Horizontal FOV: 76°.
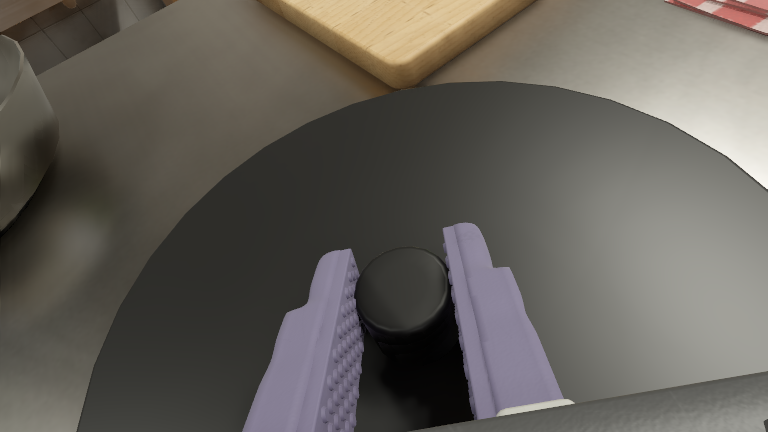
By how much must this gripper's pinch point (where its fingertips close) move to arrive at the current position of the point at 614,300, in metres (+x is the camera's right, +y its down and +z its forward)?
(0.059, 0.009, -0.011)

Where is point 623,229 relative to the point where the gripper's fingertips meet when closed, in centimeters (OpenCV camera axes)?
(6.8, -1.1, 0.2)

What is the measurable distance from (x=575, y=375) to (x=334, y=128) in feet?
0.455

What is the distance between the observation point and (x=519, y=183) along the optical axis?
0.175 meters

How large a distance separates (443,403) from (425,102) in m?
0.127

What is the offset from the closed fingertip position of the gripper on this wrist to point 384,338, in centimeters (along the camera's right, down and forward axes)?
(-0.6, 1.7, -2.0)

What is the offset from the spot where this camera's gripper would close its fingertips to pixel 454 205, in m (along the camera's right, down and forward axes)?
(0.019, -0.019, 0.024)

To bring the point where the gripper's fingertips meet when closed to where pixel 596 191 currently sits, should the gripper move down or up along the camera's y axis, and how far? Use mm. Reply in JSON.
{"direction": "up", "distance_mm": 23}

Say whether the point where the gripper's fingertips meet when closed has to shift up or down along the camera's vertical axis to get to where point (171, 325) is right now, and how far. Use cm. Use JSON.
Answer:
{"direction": "down", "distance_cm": 2.3}

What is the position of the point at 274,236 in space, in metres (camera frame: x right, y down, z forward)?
(-0.041, 0.008, 0.188)

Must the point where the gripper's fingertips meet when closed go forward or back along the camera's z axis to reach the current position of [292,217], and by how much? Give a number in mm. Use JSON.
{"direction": "forward", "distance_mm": 40}

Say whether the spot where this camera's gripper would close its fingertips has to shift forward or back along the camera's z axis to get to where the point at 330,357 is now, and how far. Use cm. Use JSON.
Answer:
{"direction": "back", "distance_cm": 4.7}

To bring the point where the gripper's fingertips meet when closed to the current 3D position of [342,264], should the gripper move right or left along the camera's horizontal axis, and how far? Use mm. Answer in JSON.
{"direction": "left", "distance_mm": 18}

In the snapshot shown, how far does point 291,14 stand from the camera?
1.289 feet

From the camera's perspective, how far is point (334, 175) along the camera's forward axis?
0.656 ft

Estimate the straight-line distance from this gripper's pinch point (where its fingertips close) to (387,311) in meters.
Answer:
0.023

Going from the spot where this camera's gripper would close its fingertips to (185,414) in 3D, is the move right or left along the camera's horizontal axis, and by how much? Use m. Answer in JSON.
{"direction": "left", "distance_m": 0.067}

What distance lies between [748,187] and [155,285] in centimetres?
20.4

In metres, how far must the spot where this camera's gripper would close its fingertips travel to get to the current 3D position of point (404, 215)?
0.031

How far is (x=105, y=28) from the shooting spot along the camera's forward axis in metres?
2.018
